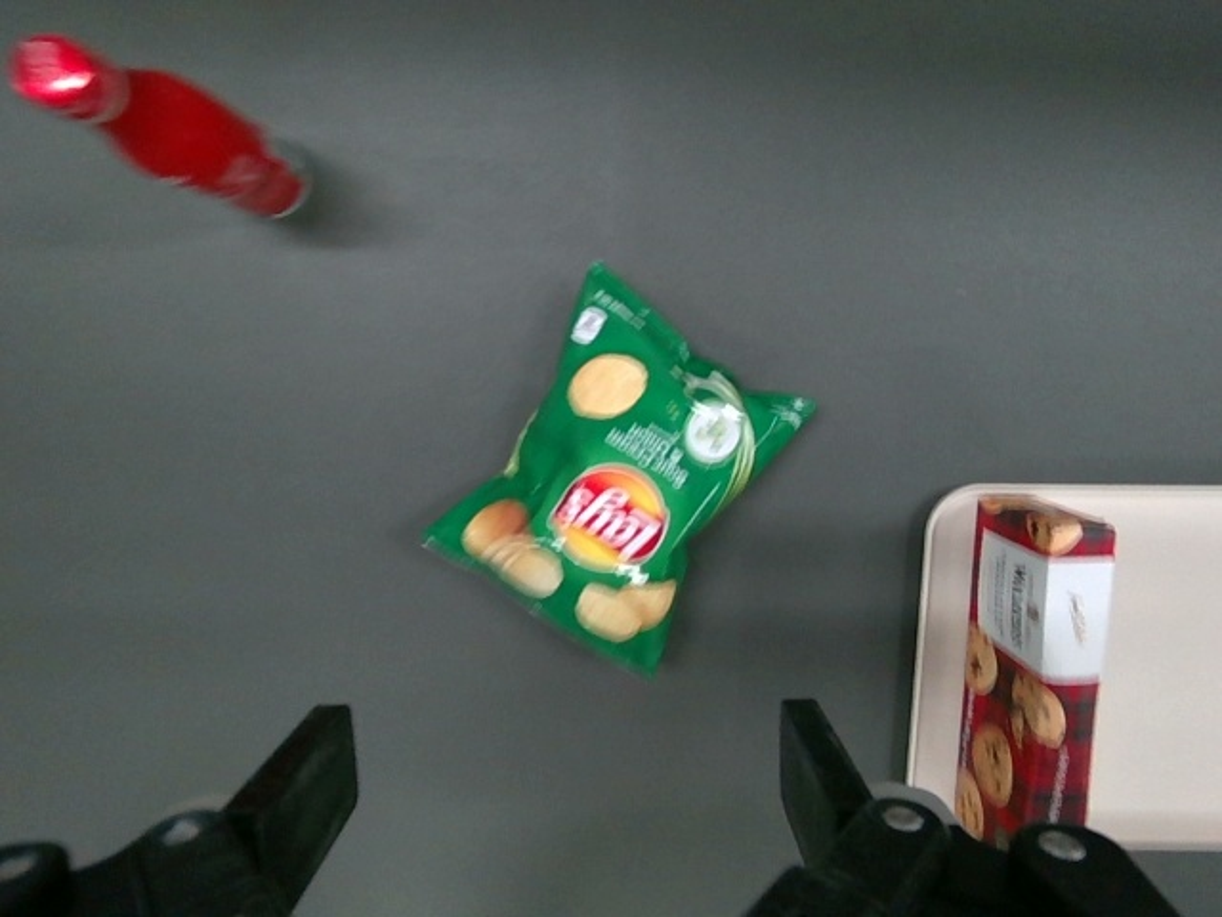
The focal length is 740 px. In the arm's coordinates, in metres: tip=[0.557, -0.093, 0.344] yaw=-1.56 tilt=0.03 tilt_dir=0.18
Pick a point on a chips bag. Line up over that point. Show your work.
Chips bag: pixel (642, 440)
Spot straight below the gripper: (595, 497)
Gap right in the picture ≈ 0.027 m
Gap up in the picture ≈ 0.033 m
Picture right, in the arm's axes = (cos(yaw), sin(yaw)) = (cos(-1.56), sin(-1.56)) = (0.011, -1.000)
Picture up, in the arm's axes = (-sin(yaw), cos(yaw)) = (1.000, 0.011)
Move = gap right × picture right + gap up × picture up = 0.027 × (0.011, -1.000) + 0.033 × (1.000, 0.011) = (0.033, -0.027) m
Target = tip + move = (0.557, -0.093) + (0.033, -0.027) = (0.590, -0.120) m
Distance to move = √(0.033² + (-0.027)²) = 0.043 m
Already lined up (within 0.02 m)? 0.043 ≥ 0.02, so no
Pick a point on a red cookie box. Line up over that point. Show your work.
Red cookie box: pixel (1041, 558)
Spot straight below the gripper: (595, 497)
Gap right in the picture ≈ 0.261 m
Gap up in the picture ≈ -0.040 m
Picture right, in the arm's axes = (cos(yaw), sin(yaw)) = (cos(-1.56), sin(-1.56)) = (0.011, -1.000)
Picture up, in the arm's axes = (-sin(yaw), cos(yaw)) = (1.000, 0.011)
Move = gap right × picture right + gap up × picture up = 0.261 × (0.011, -1.000) + (-0.040) × (1.000, 0.011) = (-0.037, -0.261) m
Target = tip + move = (0.557, -0.093) + (-0.037, -0.261) = (0.520, -0.354) m
Distance to move = √((-0.037)² + (-0.261)²) = 0.264 m
Already lined up (within 0.02 m)? 0.264 ≥ 0.02, so no
